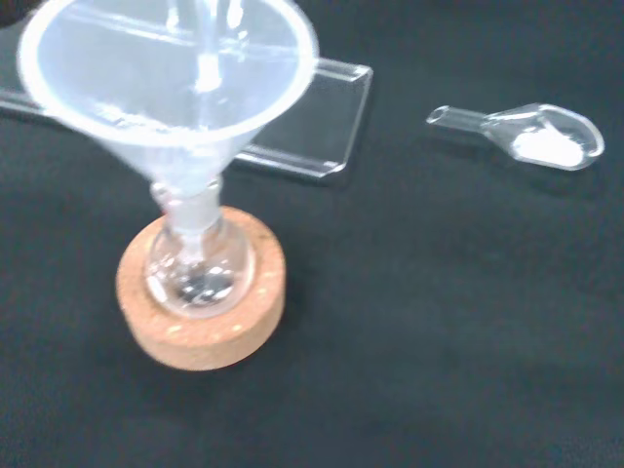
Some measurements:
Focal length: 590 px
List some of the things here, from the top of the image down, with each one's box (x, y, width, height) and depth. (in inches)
- clear plastic tray: [0, 20, 372, 159], 14.9 in
- glass weighing funnel: [426, 103, 178, 68], 14.8 in
- round cork ring: [116, 207, 170, 163], 10.5 in

